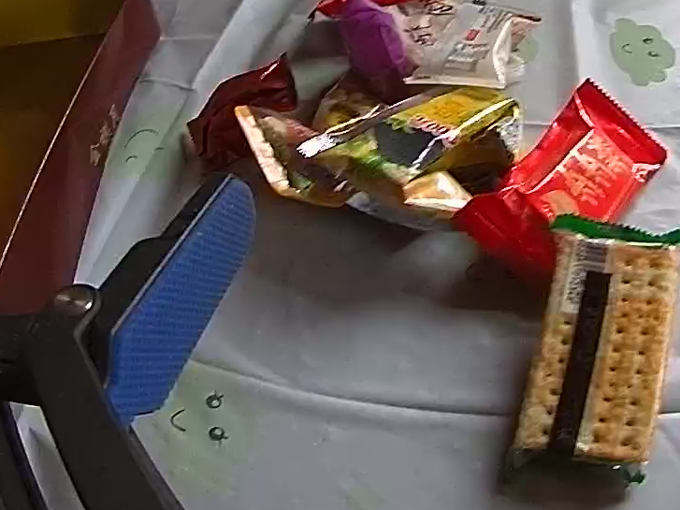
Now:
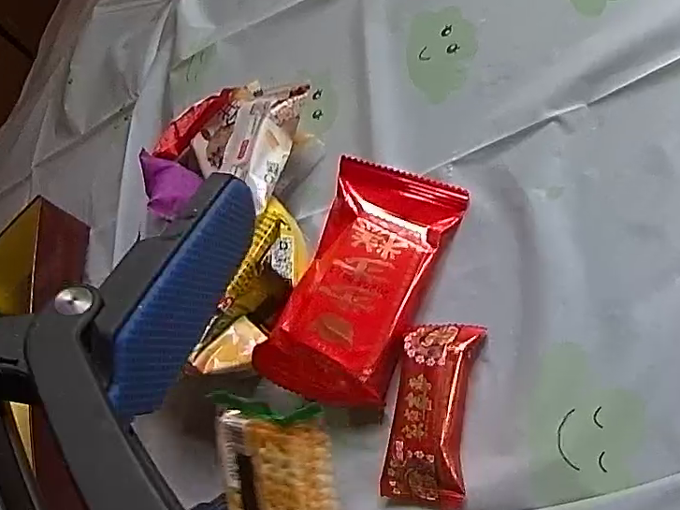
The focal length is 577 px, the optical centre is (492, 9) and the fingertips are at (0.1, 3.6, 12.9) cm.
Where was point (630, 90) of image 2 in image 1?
out of view
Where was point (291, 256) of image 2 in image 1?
[518, 136]
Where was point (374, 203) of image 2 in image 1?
[602, 126]
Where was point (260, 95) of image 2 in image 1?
[485, 4]
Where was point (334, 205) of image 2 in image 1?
[562, 114]
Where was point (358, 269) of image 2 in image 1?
[591, 168]
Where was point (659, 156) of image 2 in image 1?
out of view
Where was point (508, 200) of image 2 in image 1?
out of view
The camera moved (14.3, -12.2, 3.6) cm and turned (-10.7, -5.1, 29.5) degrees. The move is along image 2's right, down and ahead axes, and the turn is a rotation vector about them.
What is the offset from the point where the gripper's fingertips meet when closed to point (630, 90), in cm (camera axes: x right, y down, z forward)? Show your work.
In image 1: out of view, so can't triangulate
Depth by eye ≈ 25.4 cm
Right of the camera ≈ 6.3 cm
Down from the camera ≈ 3.6 cm
Offset = (right, down, depth) − fingertips = (6.3, 3.6, 25.4) − (0.1, 3.6, 12.9) = (6.2, 0.0, 12.5) cm
Would closing now pinch that exact spot? no
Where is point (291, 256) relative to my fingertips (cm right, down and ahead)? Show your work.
In image 1: (518, 136)
Lens distortion: too large to triangulate
Depth by eye ≈ 23.6 cm
Right of the camera ≈ -9.2 cm
Down from the camera ≈ 11.3 cm
Offset = (right, down, depth) − fingertips = (-9.2, 11.3, 23.6) − (0.1, 3.6, 12.9) = (-9.3, 7.7, 10.7) cm
Would closing now pinch that exact spot? no
